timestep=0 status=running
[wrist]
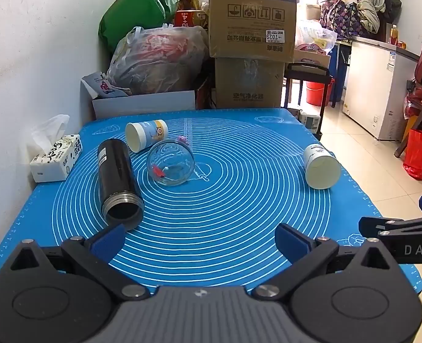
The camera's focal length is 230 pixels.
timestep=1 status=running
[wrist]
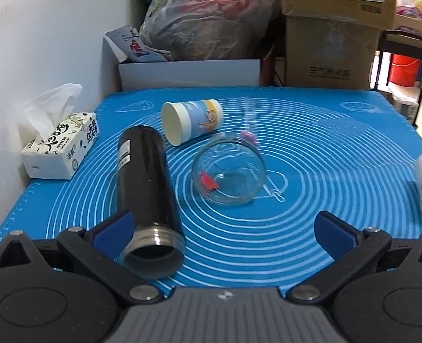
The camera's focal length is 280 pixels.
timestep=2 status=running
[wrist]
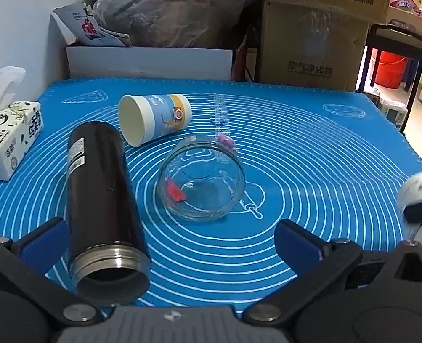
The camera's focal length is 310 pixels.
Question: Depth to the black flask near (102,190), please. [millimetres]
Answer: 250 mm

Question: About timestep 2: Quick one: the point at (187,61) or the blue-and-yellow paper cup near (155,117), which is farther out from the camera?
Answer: The point at (187,61)

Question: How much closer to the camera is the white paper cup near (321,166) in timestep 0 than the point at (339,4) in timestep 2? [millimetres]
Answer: 129 mm

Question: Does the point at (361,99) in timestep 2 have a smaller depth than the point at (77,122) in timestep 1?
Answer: Nope

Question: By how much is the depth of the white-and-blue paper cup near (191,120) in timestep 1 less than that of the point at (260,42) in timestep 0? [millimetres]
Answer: 175 mm

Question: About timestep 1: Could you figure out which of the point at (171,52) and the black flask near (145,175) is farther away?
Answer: The point at (171,52)

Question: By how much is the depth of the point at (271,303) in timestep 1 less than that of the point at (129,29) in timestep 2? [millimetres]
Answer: 544 mm

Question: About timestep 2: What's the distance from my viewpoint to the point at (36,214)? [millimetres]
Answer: 296 mm

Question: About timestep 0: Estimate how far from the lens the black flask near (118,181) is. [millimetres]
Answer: 314 mm

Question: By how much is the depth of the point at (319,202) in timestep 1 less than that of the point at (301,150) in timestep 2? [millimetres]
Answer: 120 mm

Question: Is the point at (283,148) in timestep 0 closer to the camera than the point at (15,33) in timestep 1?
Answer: Nope

